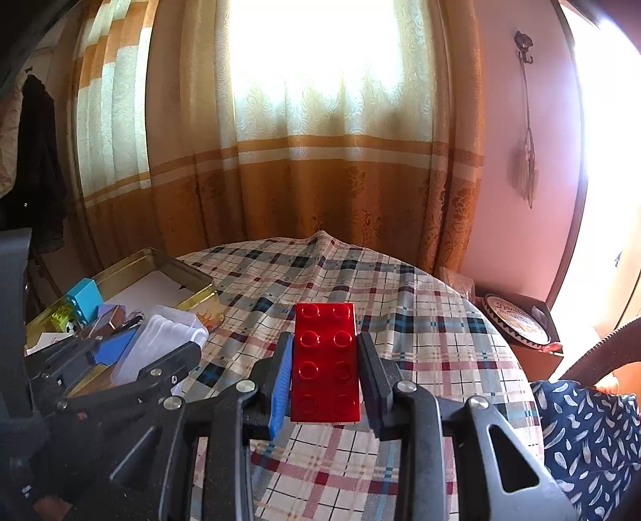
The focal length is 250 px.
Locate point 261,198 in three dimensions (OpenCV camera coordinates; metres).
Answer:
(-0.172, -0.216, 0.646)

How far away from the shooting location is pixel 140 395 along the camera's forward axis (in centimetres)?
8.5

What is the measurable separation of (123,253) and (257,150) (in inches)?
36.60

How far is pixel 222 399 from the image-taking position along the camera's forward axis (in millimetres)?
68

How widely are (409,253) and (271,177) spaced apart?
41.9 cm

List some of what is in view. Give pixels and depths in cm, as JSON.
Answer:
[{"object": "checked tablecloth", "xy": [420, 333], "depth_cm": 22.5}, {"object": "red block", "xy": [325, 363], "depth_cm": 10.8}]

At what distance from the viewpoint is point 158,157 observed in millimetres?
550

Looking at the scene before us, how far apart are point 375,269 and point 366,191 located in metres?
0.309

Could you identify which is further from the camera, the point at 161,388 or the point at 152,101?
the point at 152,101

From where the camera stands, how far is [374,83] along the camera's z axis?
0.455 metres

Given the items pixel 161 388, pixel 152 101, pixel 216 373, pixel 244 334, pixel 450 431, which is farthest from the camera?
pixel 152 101

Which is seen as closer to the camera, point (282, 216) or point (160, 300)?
point (160, 300)

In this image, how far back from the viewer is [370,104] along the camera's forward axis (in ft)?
1.547

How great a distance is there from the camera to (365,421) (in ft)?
0.509

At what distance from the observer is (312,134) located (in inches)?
20.94

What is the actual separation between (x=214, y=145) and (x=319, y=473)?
2.569 feet

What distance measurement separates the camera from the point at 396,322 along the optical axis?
0.241 metres

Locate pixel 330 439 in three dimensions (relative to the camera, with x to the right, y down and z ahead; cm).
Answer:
(0.5, 11.4, 14.5)
